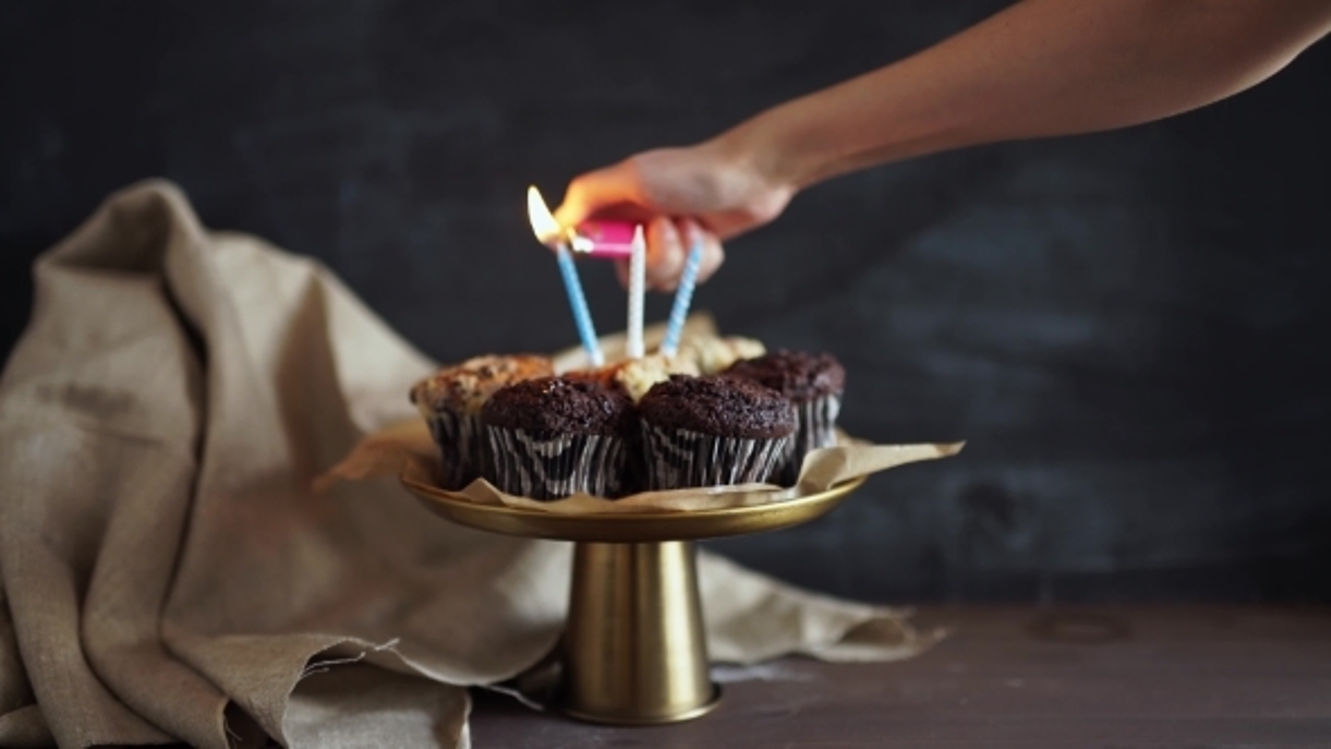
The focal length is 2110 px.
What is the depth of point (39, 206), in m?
1.139
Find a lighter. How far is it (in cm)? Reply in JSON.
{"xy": [580, 233], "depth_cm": 101.8}
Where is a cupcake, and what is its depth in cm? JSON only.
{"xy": [714, 432], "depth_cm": 90.9}
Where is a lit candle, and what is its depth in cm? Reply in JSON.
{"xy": [565, 271], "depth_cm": 100.9}
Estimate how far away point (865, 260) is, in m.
1.151
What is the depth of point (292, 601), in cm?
102.8
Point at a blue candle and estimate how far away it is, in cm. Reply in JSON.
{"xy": [682, 301], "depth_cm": 101.6}
